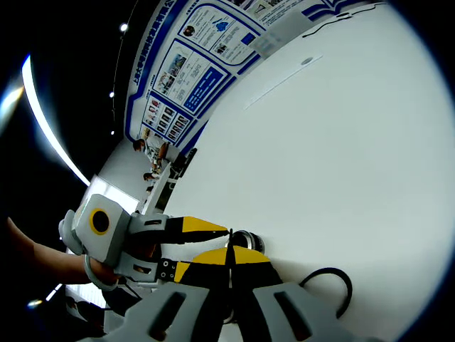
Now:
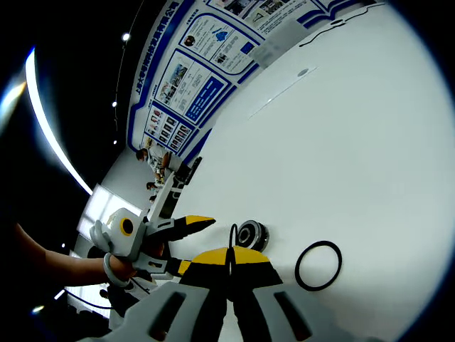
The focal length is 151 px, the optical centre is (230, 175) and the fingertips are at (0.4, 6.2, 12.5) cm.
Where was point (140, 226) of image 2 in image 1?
[120, 221]
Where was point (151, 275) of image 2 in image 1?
[138, 283]
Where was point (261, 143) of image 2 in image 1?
[259, 135]
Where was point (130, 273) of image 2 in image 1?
[113, 278]
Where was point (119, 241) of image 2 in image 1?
[91, 240]
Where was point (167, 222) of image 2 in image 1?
[157, 220]
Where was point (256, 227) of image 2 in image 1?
[249, 241]
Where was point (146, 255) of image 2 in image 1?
[129, 256]
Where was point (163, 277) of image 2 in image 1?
[153, 286]
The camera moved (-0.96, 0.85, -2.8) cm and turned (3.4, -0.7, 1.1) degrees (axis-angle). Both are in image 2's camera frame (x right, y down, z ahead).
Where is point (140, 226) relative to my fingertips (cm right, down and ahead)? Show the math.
Match in image 1: (120, 221)
Lens distortion: too large to triangulate
Depth by eye: about 20.5 cm
Right of the camera: about -14.7 cm
Down from the camera: about 8.3 cm
From the fingertips = (right, down, depth) - fingertips = (-14.7, 8.3, 20.5) - (0.4, 6.2, 12.5) = (-15.1, 2.1, 8.0) cm
Is that point where the fingertips would close? no
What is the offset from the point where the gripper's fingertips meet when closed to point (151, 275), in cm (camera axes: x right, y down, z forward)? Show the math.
Match in image 1: (138, 283)
Lens distortion: too large to triangulate
Depth by eye: about 16.2 cm
Right of the camera: about -11.6 cm
Down from the camera: about 14.5 cm
From the fingertips = (right, down, depth) - fingertips = (-11.6, 14.5, 16.2) - (0.4, 6.2, 12.5) = (-12.0, 8.3, 3.7) cm
Is that point where the fingertips would close? no
